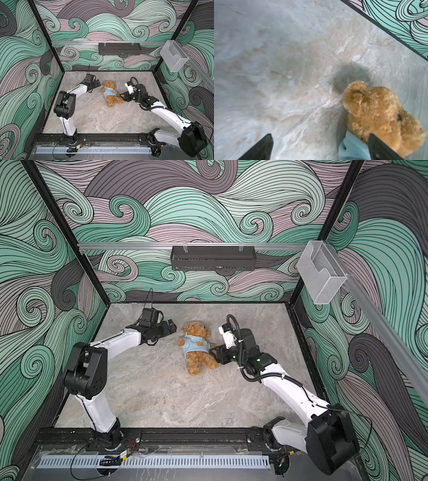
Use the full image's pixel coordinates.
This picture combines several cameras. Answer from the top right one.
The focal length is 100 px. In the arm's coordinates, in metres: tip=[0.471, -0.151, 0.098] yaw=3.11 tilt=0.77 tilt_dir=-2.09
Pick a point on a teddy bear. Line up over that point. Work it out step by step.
Teddy bear: pixel (377, 111)
Where the gripper would land: (298, 122)
Error right in the image ~ 0.107 m
Error up in the image ~ 0.017 m
Image right, in the arm's axes = (cos(yaw), sin(yaw)) = (cos(3.11), sin(3.11)) = (-1.000, 0.032)
Image up, in the arm's axes = (-sin(yaw), cos(yaw)) = (-0.032, -1.000)
Move = error right * image right + error up * image up = 0.107 * (-1.000, 0.032) + 0.017 * (-0.032, -1.000) = (-0.108, -0.014) m
New position = tip + move = (0.471, -0.151) + (-0.108, -0.014) = (0.363, -0.165) m
Distance to move = sqrt((-0.108)**2 + (-0.014)**2) = 0.109 m
Lined up to begin with (within 0.02 m)? 0.109 >= 0.02, so no
